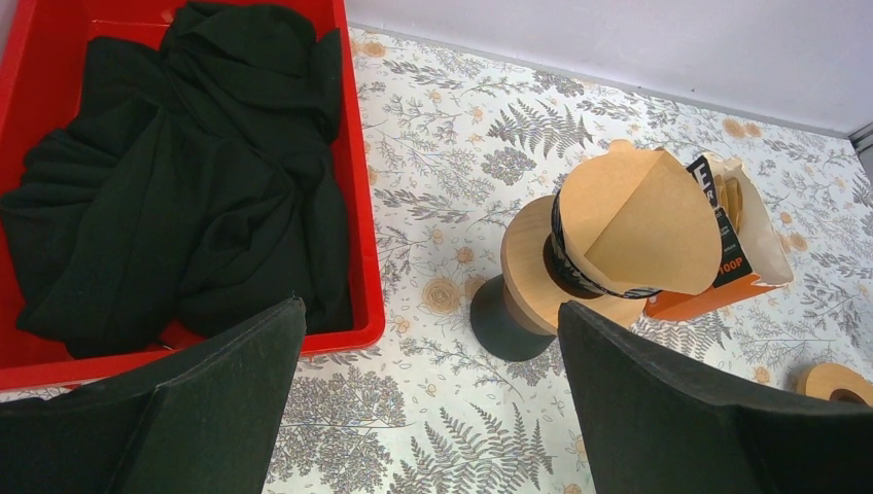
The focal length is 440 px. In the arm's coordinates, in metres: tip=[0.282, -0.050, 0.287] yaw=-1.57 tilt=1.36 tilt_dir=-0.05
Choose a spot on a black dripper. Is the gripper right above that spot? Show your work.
Black dripper: at (577, 272)
Going straight down, the gripper lands at: (364, 414)
Gap right in the image ≈ 0.109 m
Gap up in the image ≈ 0.063 m
Image right, in the arm's axes = (cos(yaw), sin(yaw)) = (cos(-1.57), sin(-1.57)) = (0.001, -1.000)
Image up, in the arm's axes = (-sin(yaw), cos(yaw)) = (1.000, 0.001)
Move = gap right * image right + gap up * image up = 0.109 * (0.001, -1.000) + 0.063 * (1.000, 0.001) = (0.063, -0.109) m
New position = tip + move = (0.282, -0.050) + (0.063, -0.109) = (0.345, -0.159) m
Length of the move = sqrt(0.063^2 + (-0.109)^2) = 0.126 m
Lined up (within 0.02 m)? 0.126 >= 0.02, so no
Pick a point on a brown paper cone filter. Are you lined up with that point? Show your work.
Brown paper cone filter: at (643, 232)
Going straight down, the gripper lands at: (364, 414)
Gap right in the image ≈ 0.169 m
Gap up in the image ≈ 0.102 m
Image right, in the arm's axes = (cos(yaw), sin(yaw)) = (cos(-1.57), sin(-1.57)) = (0.001, -1.000)
Image up, in the arm's axes = (-sin(yaw), cos(yaw)) = (1.000, 0.001)
Move = gap right * image right + gap up * image up = 0.169 * (0.001, -1.000) + 0.102 * (1.000, 0.001) = (0.102, -0.169) m
New position = tip + move = (0.282, -0.050) + (0.102, -0.169) = (0.384, -0.219) m
Length of the move = sqrt(0.102^2 + (-0.169)^2) = 0.197 m
Lined up (within 0.02 m)? 0.197 >= 0.02, so no
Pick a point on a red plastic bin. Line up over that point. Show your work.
Red plastic bin: at (362, 206)
Going straight down, the gripper lands at: (364, 414)
Gap right in the image ≈ -0.022 m
Gap up in the image ≈ 0.162 m
Image right, in the arm's axes = (cos(yaw), sin(yaw)) = (cos(-1.57), sin(-1.57)) = (0.001, -1.000)
Image up, in the arm's axes = (-sin(yaw), cos(yaw)) = (1.000, 0.001)
Move = gap right * image right + gap up * image up = -0.022 * (0.001, -1.000) + 0.162 * (1.000, 0.001) = (0.162, 0.022) m
New position = tip + move = (0.282, -0.050) + (0.162, 0.022) = (0.444, -0.028) m
Length of the move = sqrt(0.162^2 + 0.022^2) = 0.163 m
Already lined up (within 0.02 m)? 0.163 >= 0.02, so no
